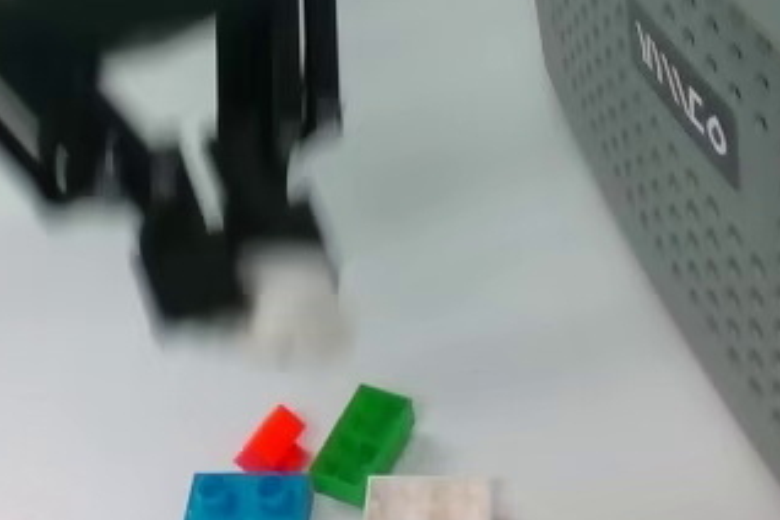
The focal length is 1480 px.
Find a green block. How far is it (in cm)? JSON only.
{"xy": [366, 442], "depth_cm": 38.8}
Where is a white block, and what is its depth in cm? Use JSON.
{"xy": [442, 516], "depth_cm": 36.8}
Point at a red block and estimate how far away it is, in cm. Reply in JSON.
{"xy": [273, 452], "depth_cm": 39.4}
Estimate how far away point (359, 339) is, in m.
0.429
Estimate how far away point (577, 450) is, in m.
0.385
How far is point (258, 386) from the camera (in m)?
0.425
